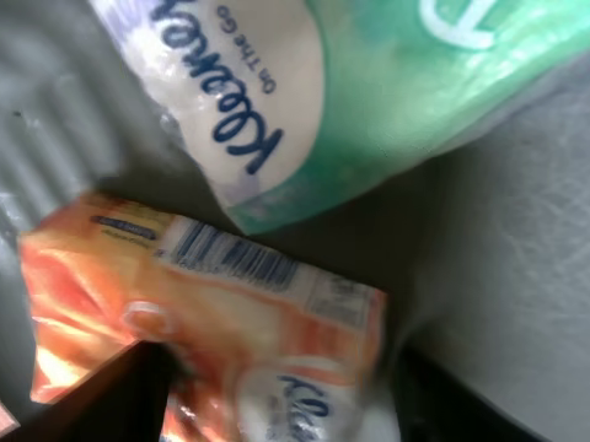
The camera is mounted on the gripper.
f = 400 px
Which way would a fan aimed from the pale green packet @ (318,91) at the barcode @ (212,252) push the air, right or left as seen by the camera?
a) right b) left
b
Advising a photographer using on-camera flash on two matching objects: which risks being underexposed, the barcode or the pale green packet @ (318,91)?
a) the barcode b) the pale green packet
a
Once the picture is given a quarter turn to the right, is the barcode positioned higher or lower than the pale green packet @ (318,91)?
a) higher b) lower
a
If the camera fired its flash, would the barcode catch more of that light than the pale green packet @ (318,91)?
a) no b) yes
a
